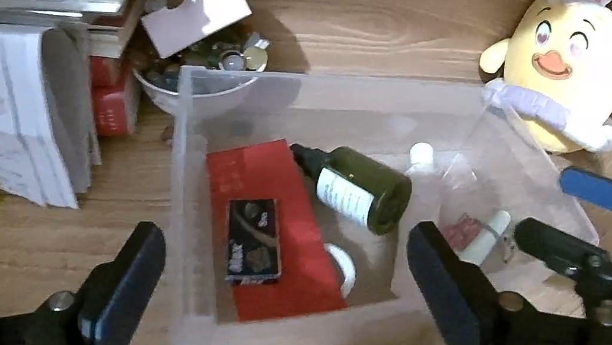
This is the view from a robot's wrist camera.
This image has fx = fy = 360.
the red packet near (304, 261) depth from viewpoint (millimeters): 185
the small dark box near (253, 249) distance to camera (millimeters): 180
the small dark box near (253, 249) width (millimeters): 27
